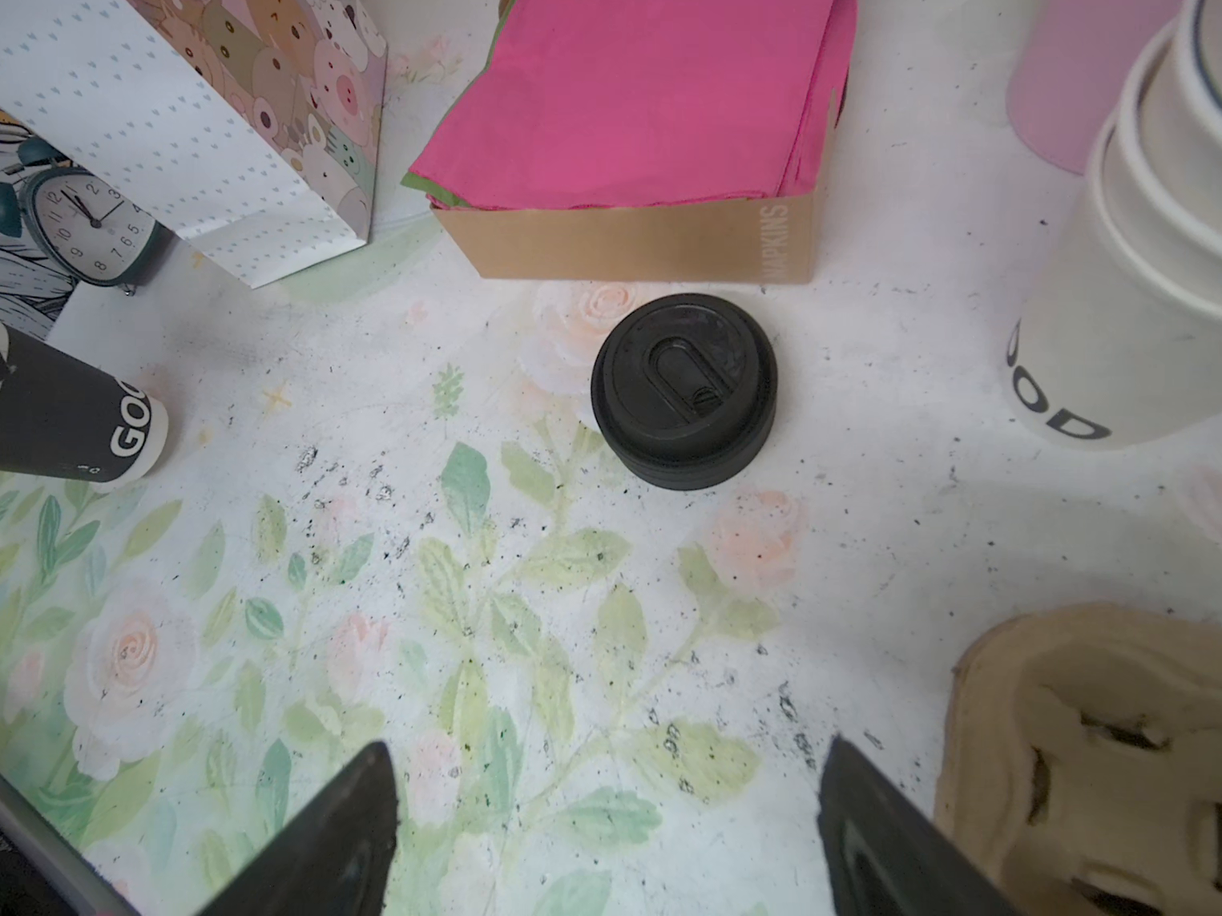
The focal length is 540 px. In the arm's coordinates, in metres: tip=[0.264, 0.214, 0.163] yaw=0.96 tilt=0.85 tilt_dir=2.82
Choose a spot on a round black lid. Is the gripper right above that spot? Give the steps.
Round black lid: at (683, 380)
Spot straight below the gripper: (721, 704)
Error right in the picture ≈ -0.005 m
Error up in the picture ≈ 0.131 m
Picture right, in the arm's axes = (cos(yaw), sin(yaw)) = (cos(0.96), sin(0.96)) = (0.574, 0.819)
Picture up, in the arm's axes = (-sin(yaw), cos(yaw)) = (-0.819, 0.574)
Move = error right × picture right + error up × picture up = -0.005 × (0.574, 0.819) + 0.131 × (-0.819, 0.574) = (-0.110, 0.071) m
New position = tip + move = (0.264, 0.214) + (-0.110, 0.071) = (0.154, 0.285) m
Length of the move = √((-0.110)² + 0.071²) = 0.131 m
Lined up (within 0.02 m)? 0.131 ≥ 0.02, so no
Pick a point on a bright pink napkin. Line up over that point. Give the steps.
Bright pink napkin: at (640, 96)
Spot straight below the gripper: (721, 704)
Error right in the picture ≈ -0.022 m
Error up in the picture ≈ 0.296 m
Picture right, in the arm's axes = (cos(yaw), sin(yaw)) = (cos(0.96), sin(0.96)) = (0.574, 0.819)
Picture up, in the arm's axes = (-sin(yaw), cos(yaw)) = (-0.819, 0.574)
Move = error right × picture right + error up × picture up = -0.022 × (0.574, 0.819) + 0.296 × (-0.819, 0.574) = (-0.255, 0.152) m
New position = tip + move = (0.264, 0.214) + (-0.255, 0.152) = (0.009, 0.366) m
Length of the move = √((-0.255)² + 0.152²) = 0.297 m
Lined up already (within 0.02 m)? 0.297 ≥ 0.02, so no
